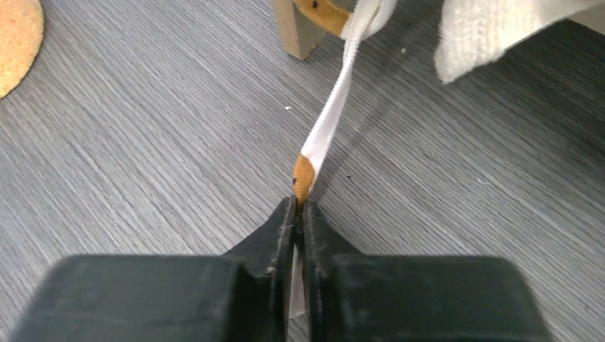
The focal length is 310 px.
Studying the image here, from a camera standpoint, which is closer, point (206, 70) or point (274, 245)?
point (274, 245)

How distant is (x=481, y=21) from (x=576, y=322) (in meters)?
0.137

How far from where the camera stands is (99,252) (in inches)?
6.18

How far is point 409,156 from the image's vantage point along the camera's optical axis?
0.157 meters

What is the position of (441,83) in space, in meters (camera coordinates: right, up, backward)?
(0.074, 0.048, -0.166)

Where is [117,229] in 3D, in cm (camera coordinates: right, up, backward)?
(-9.8, -3.0, -16.0)

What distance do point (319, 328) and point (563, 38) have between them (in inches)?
8.01

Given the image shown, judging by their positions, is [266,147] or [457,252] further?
[266,147]

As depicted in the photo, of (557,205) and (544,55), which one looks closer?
(557,205)

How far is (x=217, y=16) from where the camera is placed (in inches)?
7.44

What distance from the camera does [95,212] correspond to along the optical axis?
0.534ft

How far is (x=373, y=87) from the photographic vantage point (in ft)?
0.553

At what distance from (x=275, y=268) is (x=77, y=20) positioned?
0.734 feet

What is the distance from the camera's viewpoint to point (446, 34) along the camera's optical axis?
8.6 centimetres

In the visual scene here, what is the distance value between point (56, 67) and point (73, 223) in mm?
101

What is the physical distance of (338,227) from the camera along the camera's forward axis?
0.151 m

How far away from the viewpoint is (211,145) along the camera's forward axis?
167 millimetres

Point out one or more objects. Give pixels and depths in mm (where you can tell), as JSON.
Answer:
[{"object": "bench", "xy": [293, 34], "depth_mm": 152}, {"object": "tie", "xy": [329, 125]}]
